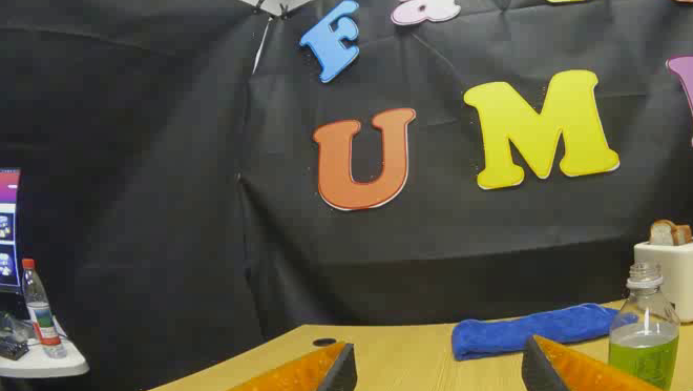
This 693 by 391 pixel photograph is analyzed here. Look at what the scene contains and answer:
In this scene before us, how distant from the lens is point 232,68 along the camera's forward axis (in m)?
1.113

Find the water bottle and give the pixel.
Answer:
[645,326]

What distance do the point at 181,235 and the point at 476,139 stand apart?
85.0 cm

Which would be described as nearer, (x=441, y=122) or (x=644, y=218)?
(x=644, y=218)

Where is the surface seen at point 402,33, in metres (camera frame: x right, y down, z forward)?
(0.146, -0.587, 0.945)

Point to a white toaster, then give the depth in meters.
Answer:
(686,274), 0.313 meters

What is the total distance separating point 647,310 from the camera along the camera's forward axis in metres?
0.152

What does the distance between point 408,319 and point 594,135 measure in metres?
0.684

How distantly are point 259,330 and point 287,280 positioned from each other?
0.210 meters

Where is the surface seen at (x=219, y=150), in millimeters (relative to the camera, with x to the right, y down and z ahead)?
(-417, -161, 1029)

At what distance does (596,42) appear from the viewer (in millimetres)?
608

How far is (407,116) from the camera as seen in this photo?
0.870 m

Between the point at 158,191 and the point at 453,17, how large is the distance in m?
1.039

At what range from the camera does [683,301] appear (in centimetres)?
31.1

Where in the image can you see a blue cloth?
(536, 328)

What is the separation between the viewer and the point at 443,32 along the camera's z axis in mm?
867

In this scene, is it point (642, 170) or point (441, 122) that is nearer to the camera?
point (642, 170)

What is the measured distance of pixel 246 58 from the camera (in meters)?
1.160

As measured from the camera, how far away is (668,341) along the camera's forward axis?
12.5 centimetres

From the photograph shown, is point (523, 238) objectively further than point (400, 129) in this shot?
No
